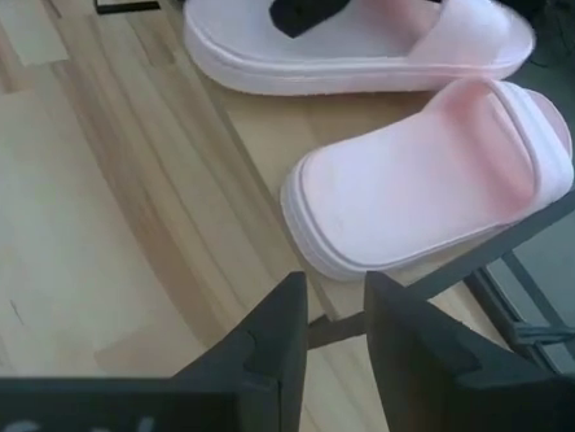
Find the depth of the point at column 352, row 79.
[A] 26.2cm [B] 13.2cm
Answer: [A]
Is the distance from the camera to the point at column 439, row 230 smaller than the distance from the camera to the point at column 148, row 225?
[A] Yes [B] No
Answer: [A]
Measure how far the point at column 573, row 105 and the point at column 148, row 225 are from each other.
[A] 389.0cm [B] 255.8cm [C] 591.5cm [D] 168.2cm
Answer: [B]
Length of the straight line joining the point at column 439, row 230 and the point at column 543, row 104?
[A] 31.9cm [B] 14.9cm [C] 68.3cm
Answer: [B]
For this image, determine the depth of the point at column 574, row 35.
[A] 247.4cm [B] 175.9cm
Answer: [A]
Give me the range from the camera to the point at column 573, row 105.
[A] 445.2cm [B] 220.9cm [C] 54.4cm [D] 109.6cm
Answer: [B]
